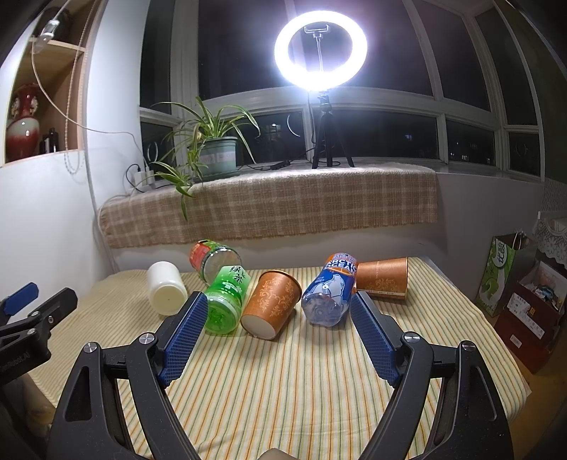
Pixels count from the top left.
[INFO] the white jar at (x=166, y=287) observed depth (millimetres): 308
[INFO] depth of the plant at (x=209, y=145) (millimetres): 529
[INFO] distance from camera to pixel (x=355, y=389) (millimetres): 181
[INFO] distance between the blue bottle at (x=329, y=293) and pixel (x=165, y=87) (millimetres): 1344
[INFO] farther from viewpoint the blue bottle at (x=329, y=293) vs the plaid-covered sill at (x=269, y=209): plaid-covered sill
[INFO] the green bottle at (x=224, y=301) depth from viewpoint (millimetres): 274
